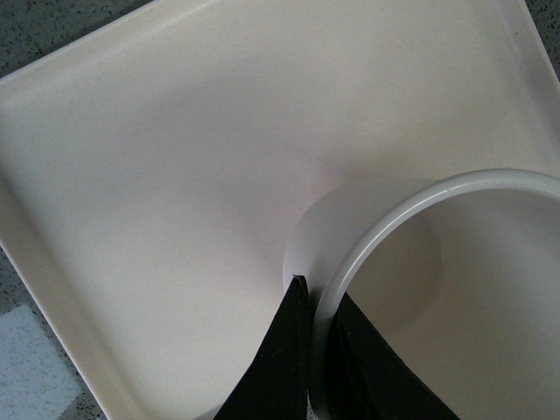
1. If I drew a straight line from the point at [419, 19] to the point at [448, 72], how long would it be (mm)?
It's about 34 millimeters.
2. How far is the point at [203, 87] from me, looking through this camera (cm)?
It's roughly 18.8 centimeters from the lens.
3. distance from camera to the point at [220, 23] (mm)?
The depth is 187 millimeters.
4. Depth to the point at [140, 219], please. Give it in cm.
The depth is 18.7 centimeters.
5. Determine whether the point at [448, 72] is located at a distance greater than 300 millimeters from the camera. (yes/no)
No.
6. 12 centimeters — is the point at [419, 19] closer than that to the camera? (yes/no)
No.
